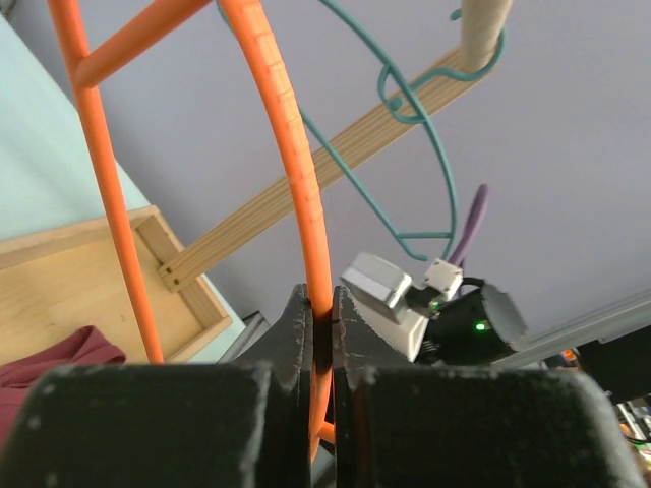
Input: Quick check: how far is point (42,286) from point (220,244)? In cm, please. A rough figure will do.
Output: 23 centimetres
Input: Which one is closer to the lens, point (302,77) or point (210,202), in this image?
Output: point (302,77)
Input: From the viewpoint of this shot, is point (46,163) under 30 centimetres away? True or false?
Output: false
